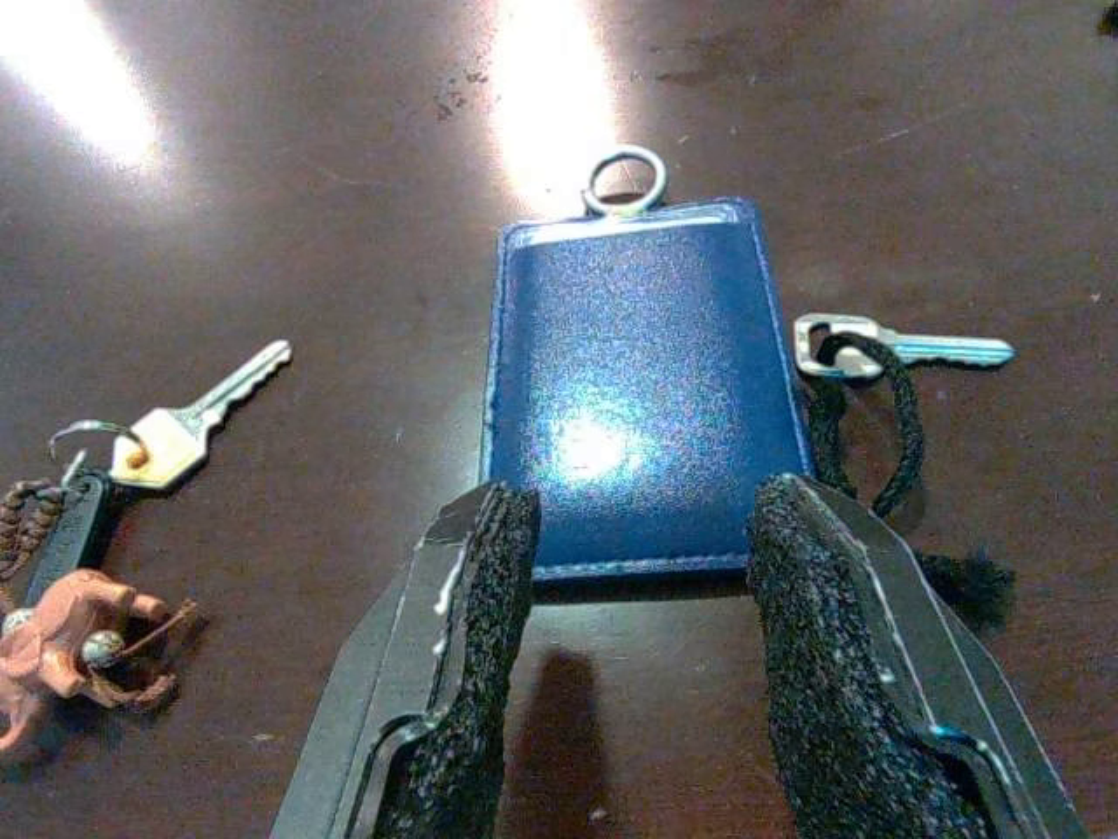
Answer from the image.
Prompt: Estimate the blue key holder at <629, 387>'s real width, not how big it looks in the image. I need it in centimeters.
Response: 6.7 cm.

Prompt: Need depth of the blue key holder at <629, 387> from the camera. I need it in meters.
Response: 0.158 m.

